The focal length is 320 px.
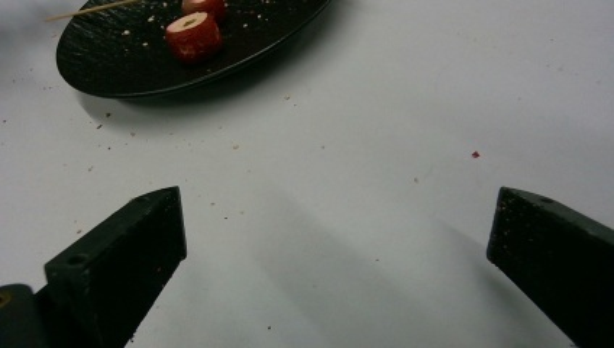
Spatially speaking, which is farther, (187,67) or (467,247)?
(187,67)

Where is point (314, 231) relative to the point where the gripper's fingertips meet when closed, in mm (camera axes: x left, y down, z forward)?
(5, 16, 12)

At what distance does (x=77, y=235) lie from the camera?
14.7 centimetres

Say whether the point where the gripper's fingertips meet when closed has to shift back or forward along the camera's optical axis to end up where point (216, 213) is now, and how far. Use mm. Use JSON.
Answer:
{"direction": "forward", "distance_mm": 26}

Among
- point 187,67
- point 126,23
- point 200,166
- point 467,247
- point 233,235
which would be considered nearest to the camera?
point 467,247

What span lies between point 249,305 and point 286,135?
80mm

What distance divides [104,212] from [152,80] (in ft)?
0.249

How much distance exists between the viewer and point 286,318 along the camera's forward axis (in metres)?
0.108

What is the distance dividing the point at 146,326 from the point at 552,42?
22.0 cm

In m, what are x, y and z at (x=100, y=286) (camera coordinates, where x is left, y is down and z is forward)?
(0.037, 0.020, 0.056)

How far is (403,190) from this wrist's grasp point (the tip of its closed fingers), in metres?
0.033

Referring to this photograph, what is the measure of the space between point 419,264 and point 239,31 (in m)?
0.174

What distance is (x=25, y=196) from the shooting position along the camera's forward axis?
17.2 cm

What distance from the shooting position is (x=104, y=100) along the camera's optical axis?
20.8 centimetres

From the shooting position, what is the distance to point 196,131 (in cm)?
17.2

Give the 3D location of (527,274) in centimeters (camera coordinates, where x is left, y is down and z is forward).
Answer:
(-5.3, 2.4, 7.4)

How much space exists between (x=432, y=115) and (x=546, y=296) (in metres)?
0.092

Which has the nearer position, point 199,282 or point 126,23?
point 199,282

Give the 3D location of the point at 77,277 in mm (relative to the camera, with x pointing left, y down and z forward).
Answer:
(39, 18, 53)

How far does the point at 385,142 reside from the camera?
0.141 meters

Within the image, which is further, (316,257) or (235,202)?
(235,202)

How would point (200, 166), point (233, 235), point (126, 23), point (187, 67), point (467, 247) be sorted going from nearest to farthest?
1. point (467, 247)
2. point (233, 235)
3. point (200, 166)
4. point (187, 67)
5. point (126, 23)

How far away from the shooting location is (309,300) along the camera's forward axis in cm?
11.0

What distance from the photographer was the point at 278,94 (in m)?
0.175

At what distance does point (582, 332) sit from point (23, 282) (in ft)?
0.633

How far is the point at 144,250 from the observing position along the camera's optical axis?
2.74 inches

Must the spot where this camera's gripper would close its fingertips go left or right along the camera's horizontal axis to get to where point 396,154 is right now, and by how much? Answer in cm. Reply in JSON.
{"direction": "right", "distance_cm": 3.0}
